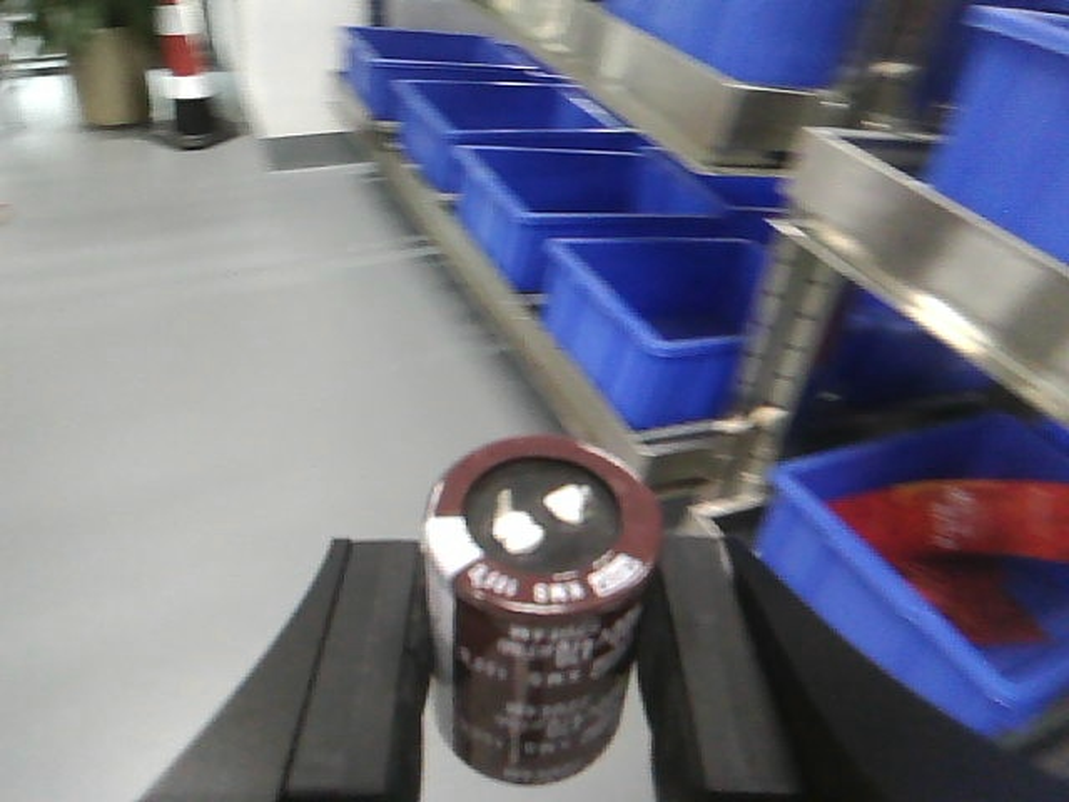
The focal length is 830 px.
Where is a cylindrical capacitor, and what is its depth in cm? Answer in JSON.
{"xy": [538, 610], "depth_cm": 10.4}
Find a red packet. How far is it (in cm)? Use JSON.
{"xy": [961, 535], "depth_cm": 102.5}
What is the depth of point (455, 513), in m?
0.113
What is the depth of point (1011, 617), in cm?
101.0
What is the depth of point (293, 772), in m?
0.079
